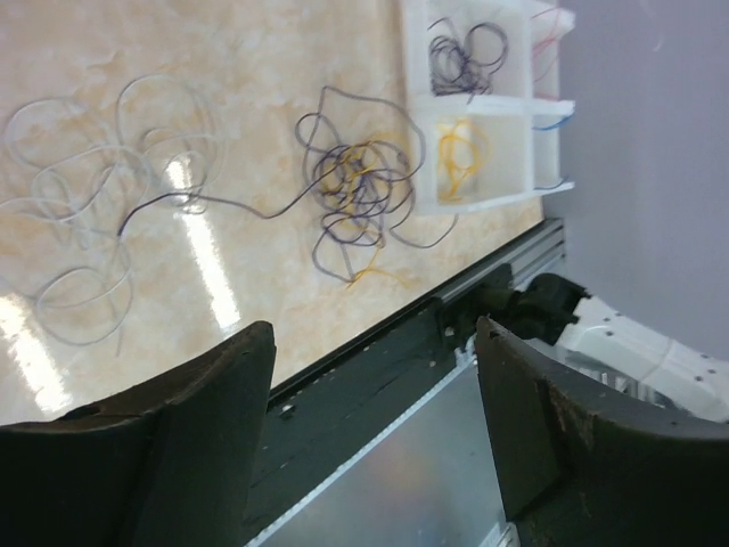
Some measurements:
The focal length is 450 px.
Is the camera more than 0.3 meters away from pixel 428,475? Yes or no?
yes

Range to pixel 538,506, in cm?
~9 centimeters

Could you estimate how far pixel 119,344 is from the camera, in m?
~0.34 meters

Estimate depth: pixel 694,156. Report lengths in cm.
~68 centimeters

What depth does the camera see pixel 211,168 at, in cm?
~38 centimeters

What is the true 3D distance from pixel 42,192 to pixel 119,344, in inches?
~5 inches

